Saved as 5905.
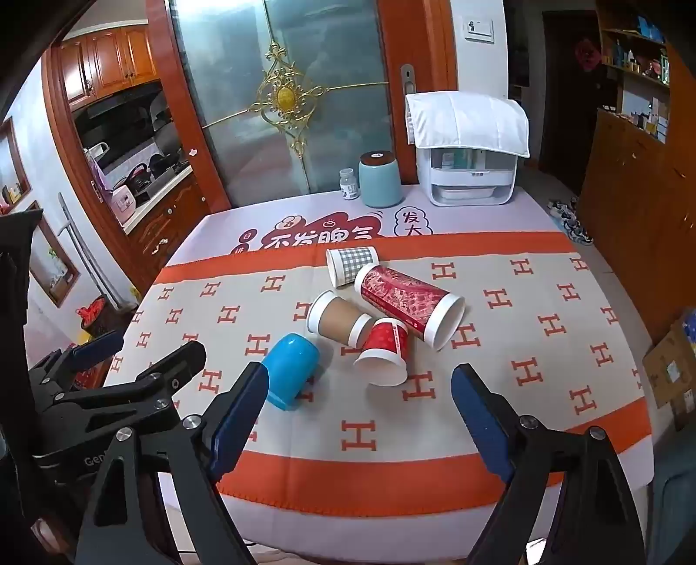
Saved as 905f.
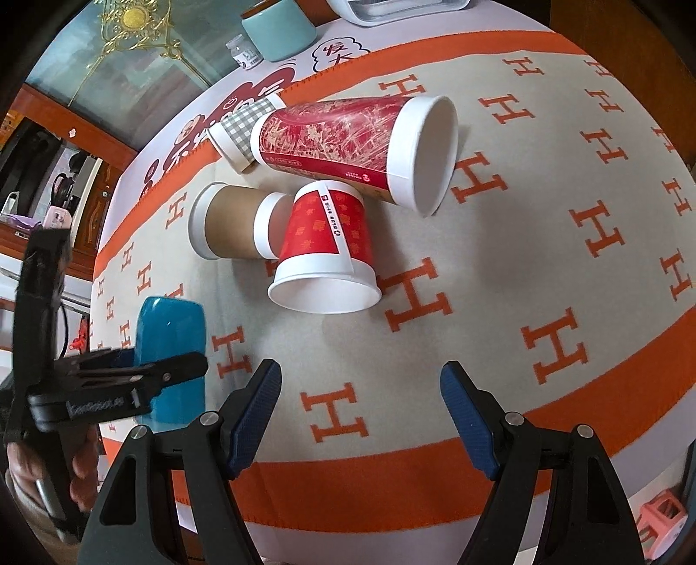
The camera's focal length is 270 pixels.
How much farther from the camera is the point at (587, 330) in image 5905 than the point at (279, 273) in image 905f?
20.9 centimeters.
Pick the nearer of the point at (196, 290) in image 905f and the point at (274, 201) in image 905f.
The point at (274, 201) in image 905f.
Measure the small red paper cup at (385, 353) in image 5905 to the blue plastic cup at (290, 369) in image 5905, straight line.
13.6 centimeters.
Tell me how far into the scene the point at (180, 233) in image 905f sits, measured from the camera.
30.1 centimeters.
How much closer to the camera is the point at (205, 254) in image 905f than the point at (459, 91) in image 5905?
33.6 centimeters.
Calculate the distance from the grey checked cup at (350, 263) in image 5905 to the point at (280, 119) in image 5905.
57.9 centimeters.
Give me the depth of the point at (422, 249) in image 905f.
19.8 centimeters.
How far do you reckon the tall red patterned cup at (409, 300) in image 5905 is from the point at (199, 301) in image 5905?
48.7 centimeters.
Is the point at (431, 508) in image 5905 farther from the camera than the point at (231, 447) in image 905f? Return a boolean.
True
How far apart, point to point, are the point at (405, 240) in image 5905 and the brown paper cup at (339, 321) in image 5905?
29.3 centimeters.
